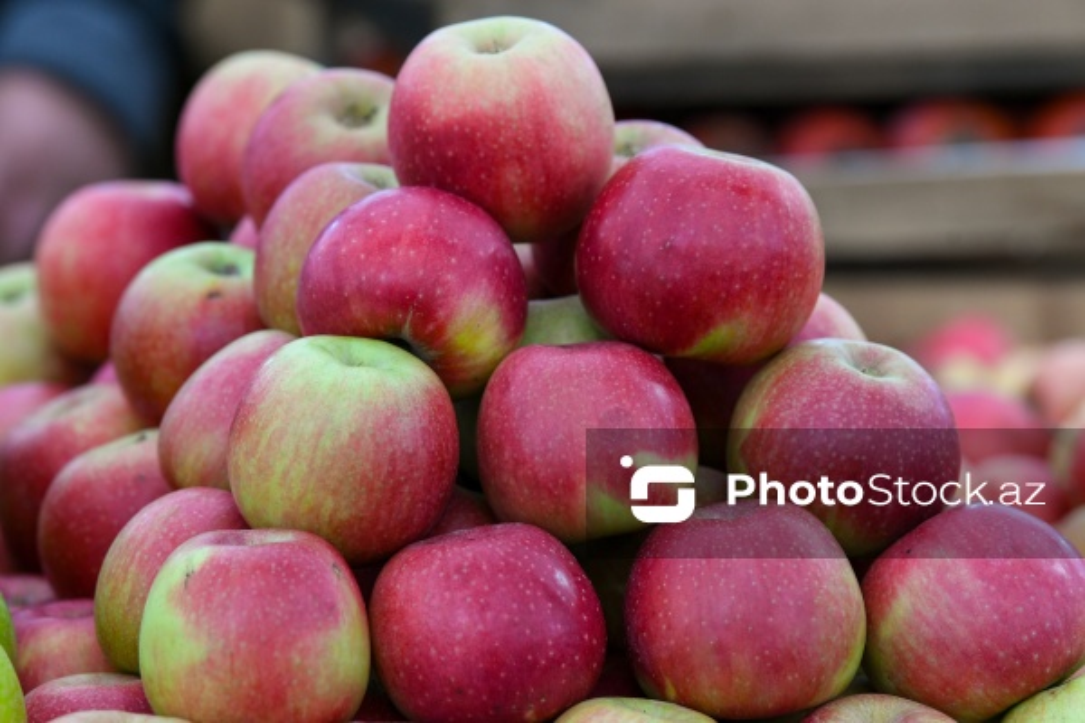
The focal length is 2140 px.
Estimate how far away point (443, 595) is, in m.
0.593
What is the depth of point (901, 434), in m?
0.640
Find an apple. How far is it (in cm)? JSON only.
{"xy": [702, 255], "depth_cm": 64.2}
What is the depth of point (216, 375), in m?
0.681
